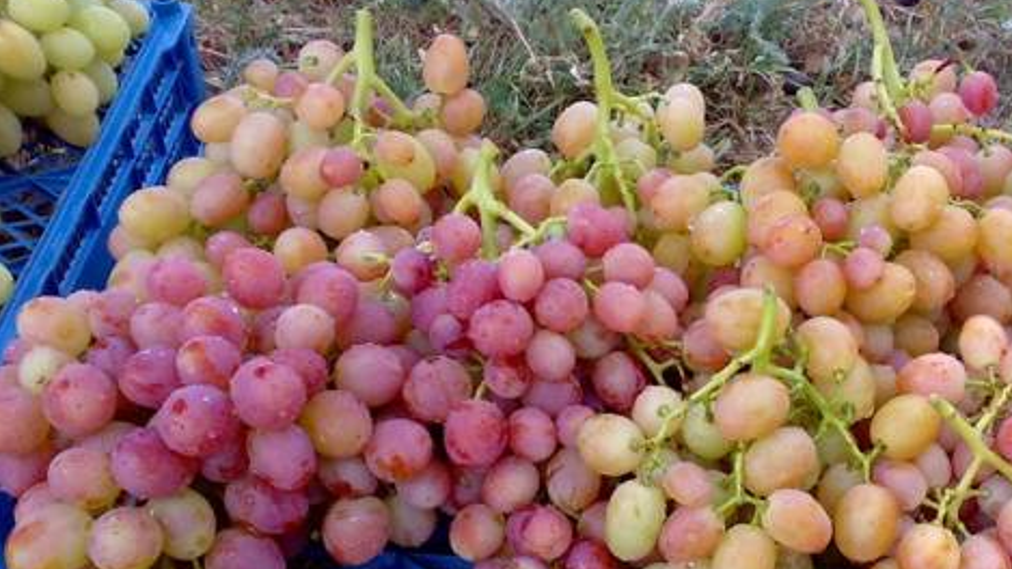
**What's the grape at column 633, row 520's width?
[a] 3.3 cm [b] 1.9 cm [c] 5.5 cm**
[b]

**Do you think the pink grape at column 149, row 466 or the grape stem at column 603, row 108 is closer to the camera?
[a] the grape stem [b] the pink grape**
[b]

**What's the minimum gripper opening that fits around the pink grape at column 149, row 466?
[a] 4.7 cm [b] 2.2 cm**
[b]

